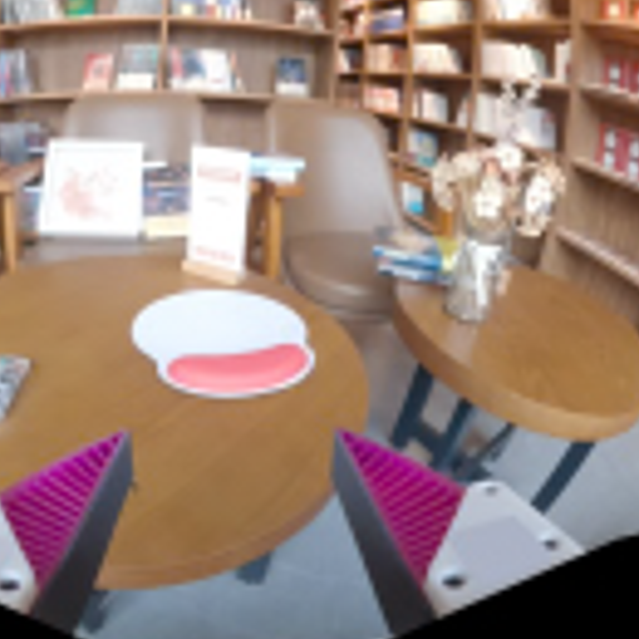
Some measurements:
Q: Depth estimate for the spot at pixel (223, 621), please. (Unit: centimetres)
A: About 65.3 centimetres from the camera.
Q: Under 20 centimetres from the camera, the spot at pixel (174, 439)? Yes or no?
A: no
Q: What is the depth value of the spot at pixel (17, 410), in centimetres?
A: 35.7 centimetres from the camera.
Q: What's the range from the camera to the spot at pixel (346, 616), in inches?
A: Estimated at 27.7 inches.
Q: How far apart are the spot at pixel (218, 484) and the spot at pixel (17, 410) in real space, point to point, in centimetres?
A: Around 22.5 centimetres.
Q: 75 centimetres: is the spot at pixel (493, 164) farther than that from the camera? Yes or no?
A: no
